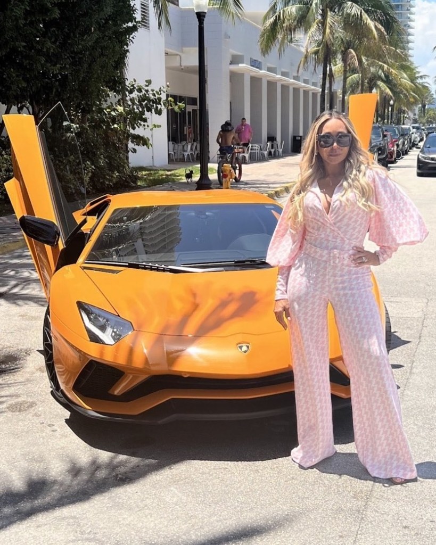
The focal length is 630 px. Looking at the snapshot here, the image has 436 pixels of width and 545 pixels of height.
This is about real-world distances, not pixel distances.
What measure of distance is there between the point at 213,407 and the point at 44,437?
1117 mm

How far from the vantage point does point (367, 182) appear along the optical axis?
2.92 metres

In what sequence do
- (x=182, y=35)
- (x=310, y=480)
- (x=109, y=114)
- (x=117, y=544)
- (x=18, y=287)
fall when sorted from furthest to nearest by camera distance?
1. (x=182, y=35)
2. (x=109, y=114)
3. (x=18, y=287)
4. (x=310, y=480)
5. (x=117, y=544)

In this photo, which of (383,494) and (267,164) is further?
(267,164)

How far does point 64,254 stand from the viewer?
4965 millimetres

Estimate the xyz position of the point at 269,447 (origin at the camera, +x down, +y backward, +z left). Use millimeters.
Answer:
(983, -3527, -289)

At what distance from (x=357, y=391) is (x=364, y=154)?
1160 millimetres

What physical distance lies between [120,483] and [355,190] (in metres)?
1.86

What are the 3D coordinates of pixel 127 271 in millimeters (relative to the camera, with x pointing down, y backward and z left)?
(-9, -4223, 607)

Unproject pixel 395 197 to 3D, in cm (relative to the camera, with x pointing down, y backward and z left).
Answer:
(-35, -296, -83)

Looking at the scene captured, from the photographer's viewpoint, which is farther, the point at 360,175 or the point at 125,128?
the point at 125,128

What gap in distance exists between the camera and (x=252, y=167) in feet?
85.6

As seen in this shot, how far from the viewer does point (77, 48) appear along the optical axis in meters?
13.5

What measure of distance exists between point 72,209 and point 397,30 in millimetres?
28871

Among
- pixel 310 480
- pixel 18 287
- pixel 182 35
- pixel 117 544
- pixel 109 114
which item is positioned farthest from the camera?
pixel 182 35

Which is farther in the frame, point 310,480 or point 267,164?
point 267,164

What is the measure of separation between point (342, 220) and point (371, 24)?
26737 mm

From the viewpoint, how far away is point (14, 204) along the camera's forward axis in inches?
204

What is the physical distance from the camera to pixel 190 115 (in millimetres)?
34188

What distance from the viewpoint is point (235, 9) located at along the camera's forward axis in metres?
17.7

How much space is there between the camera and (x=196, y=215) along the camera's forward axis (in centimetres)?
482

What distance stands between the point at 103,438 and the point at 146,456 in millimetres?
356

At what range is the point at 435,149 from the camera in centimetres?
2348
